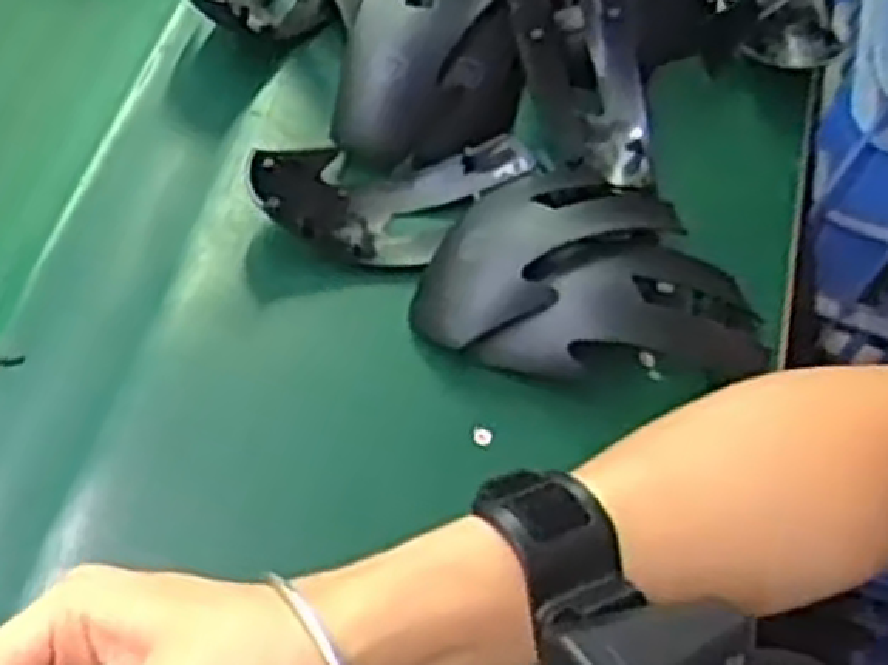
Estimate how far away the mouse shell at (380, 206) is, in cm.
51.5
